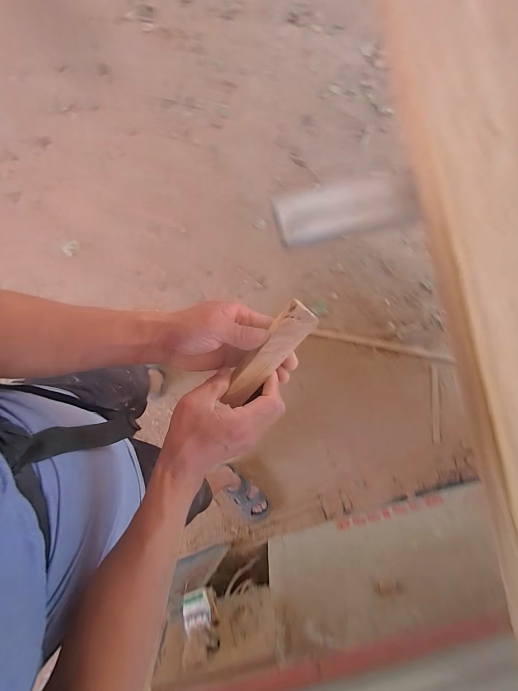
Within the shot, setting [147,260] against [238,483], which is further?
[147,260]

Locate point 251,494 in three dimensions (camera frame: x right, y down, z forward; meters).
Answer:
(-0.031, 0.619, 1.167)

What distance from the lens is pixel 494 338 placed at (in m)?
0.42

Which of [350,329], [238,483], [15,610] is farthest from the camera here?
[350,329]

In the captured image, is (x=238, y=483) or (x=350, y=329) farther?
(x=350, y=329)

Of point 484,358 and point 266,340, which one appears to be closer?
point 266,340

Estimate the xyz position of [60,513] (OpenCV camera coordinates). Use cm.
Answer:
(-19.3, 16.3, 27.4)

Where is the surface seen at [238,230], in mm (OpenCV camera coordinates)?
(-97, -554, 1355)

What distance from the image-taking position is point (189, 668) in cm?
65.3

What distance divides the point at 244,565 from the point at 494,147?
1408mm

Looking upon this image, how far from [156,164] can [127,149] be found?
162 mm

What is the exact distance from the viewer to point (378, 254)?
133.7 cm

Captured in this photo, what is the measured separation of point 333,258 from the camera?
134.4 centimetres

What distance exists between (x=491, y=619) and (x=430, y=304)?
3.571ft

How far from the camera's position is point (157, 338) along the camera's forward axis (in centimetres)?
29.7

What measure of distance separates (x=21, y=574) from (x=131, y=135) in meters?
1.80

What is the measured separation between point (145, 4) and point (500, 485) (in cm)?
262.2

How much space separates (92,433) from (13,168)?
1.81 m

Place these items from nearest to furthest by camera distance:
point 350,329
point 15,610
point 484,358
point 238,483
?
point 15,610, point 484,358, point 238,483, point 350,329

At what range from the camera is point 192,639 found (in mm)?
697

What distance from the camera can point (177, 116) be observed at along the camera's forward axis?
57.81 inches

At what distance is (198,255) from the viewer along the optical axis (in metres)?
1.33

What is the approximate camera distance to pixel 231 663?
66.1 cm
